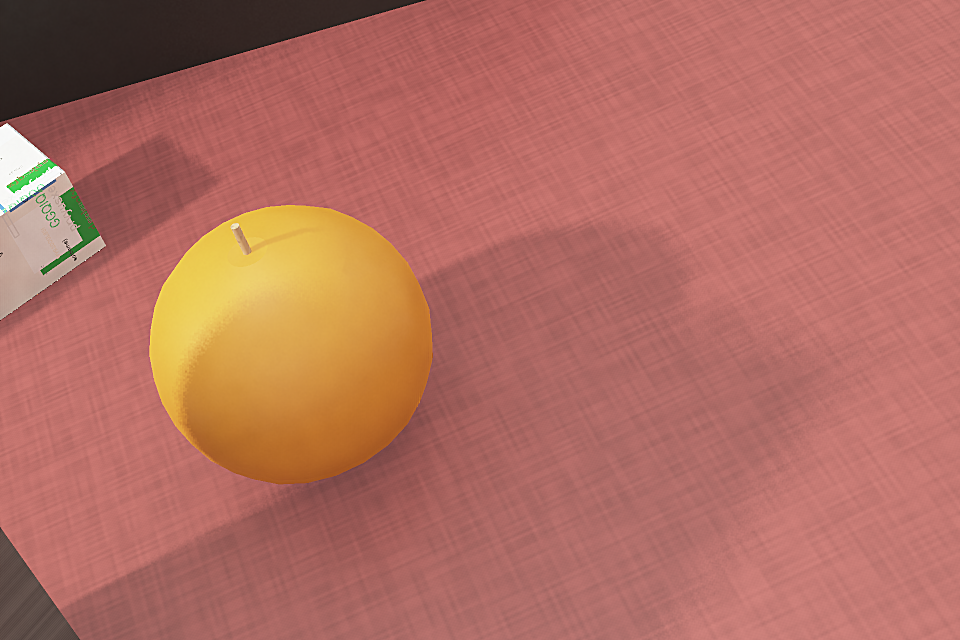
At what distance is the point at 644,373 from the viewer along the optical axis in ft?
1.89

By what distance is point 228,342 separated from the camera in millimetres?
530

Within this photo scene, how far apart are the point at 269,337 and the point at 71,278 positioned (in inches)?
7.04

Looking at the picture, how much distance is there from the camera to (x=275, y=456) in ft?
1.78

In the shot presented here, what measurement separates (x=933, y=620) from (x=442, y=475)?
153mm

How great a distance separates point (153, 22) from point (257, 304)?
0.24 m

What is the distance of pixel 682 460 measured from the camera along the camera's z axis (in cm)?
54.8

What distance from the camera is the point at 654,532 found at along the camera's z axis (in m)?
0.53

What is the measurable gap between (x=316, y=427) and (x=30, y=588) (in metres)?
0.09

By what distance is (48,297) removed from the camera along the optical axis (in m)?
0.68

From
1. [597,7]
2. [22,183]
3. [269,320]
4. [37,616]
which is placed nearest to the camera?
[37,616]

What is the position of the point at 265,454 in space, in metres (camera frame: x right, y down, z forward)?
(-0.061, 0.038, 0.542)

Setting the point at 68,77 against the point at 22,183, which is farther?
the point at 68,77

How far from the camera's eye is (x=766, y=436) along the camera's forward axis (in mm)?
546

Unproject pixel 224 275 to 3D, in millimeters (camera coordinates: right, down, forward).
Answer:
(-72, -13, 540)

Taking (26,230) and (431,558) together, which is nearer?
(431,558)

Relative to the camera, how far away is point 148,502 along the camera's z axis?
0.59 metres

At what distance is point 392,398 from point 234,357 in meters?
0.05

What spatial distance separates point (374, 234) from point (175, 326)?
0.06m

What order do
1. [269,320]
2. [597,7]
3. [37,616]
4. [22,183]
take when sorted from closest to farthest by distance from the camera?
[37,616] → [269,320] → [22,183] → [597,7]

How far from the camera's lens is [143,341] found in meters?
0.65

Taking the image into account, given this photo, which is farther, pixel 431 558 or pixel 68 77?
pixel 68 77

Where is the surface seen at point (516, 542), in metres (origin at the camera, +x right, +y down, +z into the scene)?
(0.010, 0.063, 0.544)
